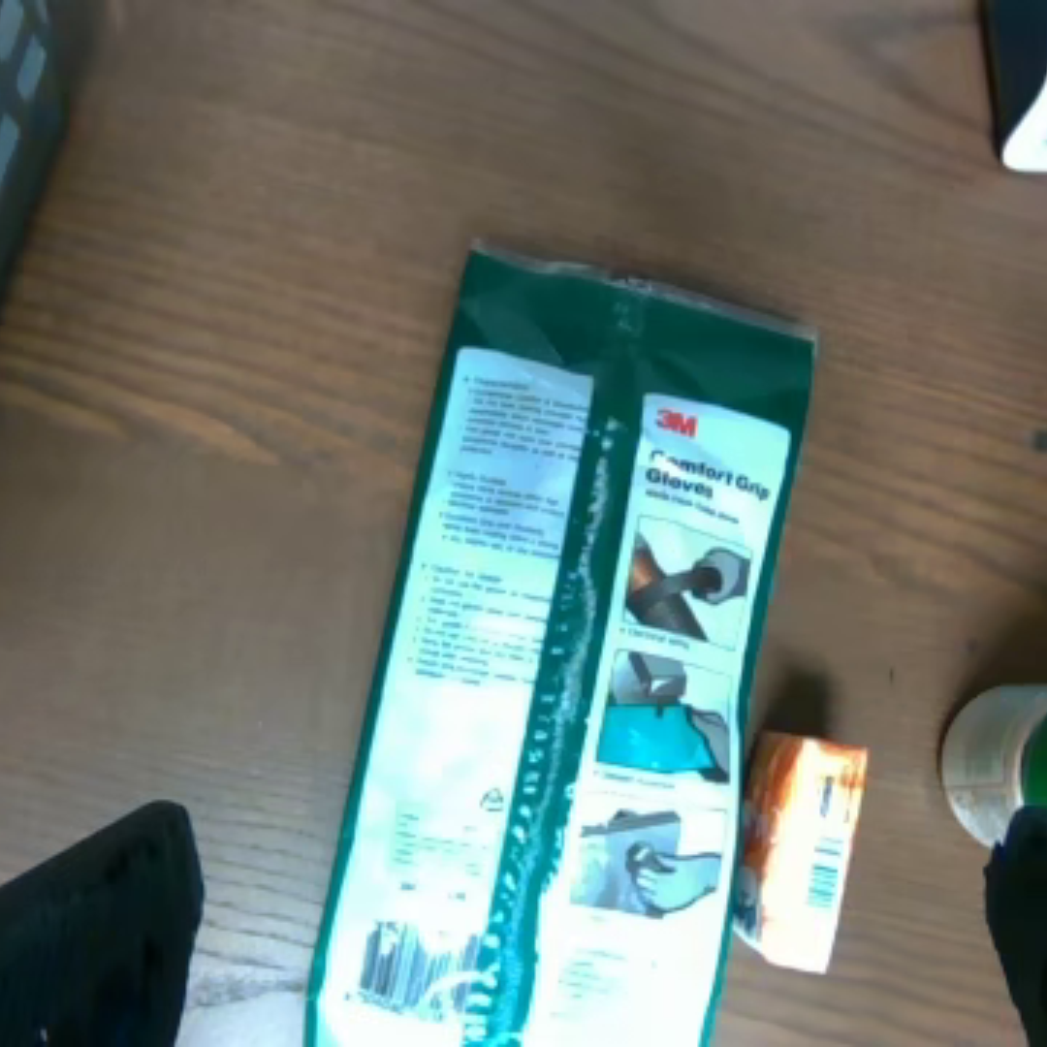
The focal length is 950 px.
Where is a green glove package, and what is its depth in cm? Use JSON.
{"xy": [527, 911], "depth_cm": 31.1}
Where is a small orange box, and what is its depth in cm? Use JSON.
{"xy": [804, 795], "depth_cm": 32.1}
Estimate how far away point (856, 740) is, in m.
0.379
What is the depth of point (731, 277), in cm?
40.4
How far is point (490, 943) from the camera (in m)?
0.309
